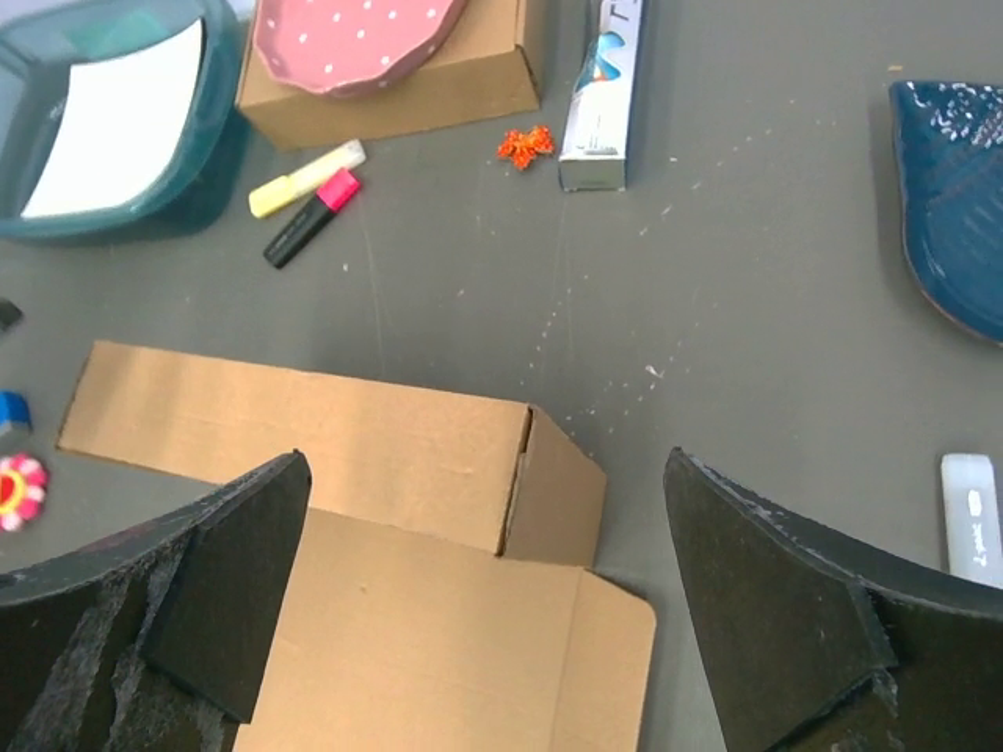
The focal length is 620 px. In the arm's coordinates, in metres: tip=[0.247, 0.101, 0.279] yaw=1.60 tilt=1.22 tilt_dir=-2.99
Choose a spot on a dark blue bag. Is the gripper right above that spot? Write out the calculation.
Dark blue bag: at (959, 149)
Going straight down, the gripper lands at: (625, 543)
Gap right in the image ≈ 0.221 m
Gap up in the image ≈ 0.223 m
Image right, in the arm's axes = (cos(yaw), sin(yaw)) = (cos(1.60), sin(1.60)) = (-0.029, 1.000)
Image up, in the arm's axes = (-sin(yaw), cos(yaw)) = (-1.000, -0.029)
Move = gap right × image right + gap up × image up = 0.221 × (-0.029, 1.000) + 0.223 × (-1.000, -0.029) = (-0.229, 0.215) m
Goal = tip + move = (0.247, 0.101) + (-0.229, 0.215) = (0.018, 0.316) m
Distance to move = √((-0.229)² + 0.215²) = 0.314 m
Lined up (within 0.02 m)? 0.314 ≥ 0.02, so no
